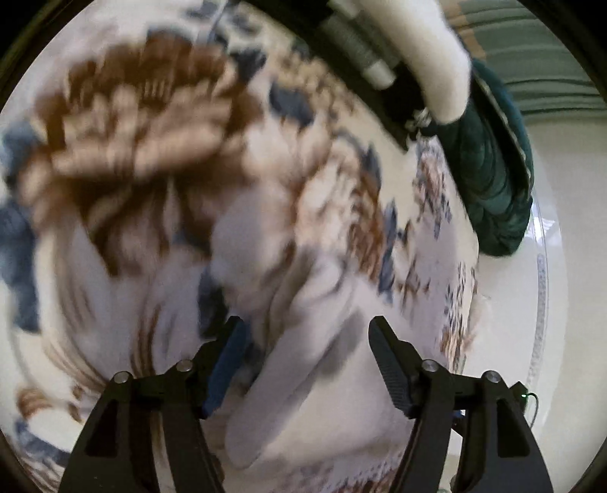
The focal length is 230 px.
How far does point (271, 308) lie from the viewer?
149 millimetres

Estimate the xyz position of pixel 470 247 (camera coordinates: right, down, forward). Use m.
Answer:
(0.515, -0.022, 0.599)

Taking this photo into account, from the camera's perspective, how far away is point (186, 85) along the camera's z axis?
0.105 meters

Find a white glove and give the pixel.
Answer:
[429,57]

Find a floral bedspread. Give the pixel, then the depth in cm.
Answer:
(133,152), 8.9 cm

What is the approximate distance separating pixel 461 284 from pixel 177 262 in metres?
0.631

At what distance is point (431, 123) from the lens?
0.238 meters

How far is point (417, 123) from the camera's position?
9.65 inches

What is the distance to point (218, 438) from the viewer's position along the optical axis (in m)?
0.112

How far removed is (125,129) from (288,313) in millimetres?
155

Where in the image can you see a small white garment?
[300,372]

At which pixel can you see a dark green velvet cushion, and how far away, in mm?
(493, 171), 402 mm

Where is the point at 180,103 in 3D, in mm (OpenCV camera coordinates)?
(-77, -93, 104)

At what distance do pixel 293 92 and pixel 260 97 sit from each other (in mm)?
39

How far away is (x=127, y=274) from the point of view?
8.9 cm

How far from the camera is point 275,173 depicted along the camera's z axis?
155mm

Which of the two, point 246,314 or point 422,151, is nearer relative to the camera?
point 246,314

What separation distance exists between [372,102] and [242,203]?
0.716 ft

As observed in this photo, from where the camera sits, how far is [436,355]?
0.382 m

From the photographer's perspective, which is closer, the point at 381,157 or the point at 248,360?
the point at 248,360

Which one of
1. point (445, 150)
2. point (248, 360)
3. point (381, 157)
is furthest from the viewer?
point (445, 150)
